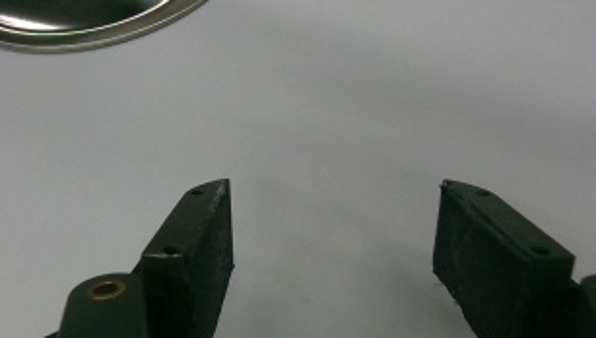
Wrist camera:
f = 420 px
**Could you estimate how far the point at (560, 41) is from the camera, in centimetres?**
It's about 15.9 cm away.

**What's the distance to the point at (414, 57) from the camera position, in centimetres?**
It's 15.8 cm away.

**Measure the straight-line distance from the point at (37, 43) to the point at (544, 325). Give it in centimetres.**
It comes to 19.4 cm.

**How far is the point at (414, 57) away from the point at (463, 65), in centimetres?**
Around 1.8 cm.

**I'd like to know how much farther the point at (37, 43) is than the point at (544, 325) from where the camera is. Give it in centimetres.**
The point at (37, 43) is farther by 10.8 cm.

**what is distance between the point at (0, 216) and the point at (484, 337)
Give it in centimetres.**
Somewhere around 14.0 cm.

